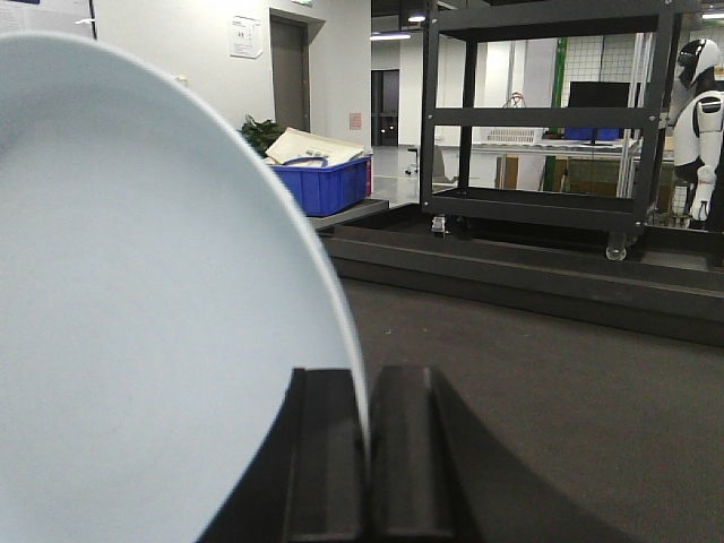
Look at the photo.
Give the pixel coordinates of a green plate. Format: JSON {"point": null}
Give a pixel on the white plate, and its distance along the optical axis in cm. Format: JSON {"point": [147, 317], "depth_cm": 15.7}
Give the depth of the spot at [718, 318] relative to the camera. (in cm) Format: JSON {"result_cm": 84.8}
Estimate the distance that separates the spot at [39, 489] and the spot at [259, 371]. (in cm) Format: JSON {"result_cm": 7.8}
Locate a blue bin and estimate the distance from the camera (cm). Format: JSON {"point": [324, 184], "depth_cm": 187.0}
